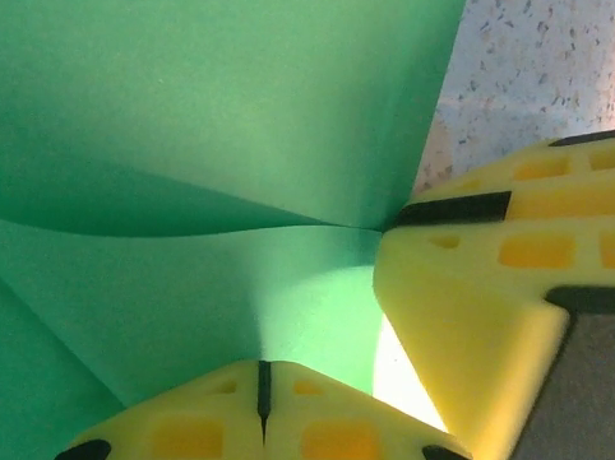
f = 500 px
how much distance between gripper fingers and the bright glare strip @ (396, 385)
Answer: 1.8 inches
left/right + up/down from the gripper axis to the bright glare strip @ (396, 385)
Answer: 1.3 inches to the right; 0.9 inches down
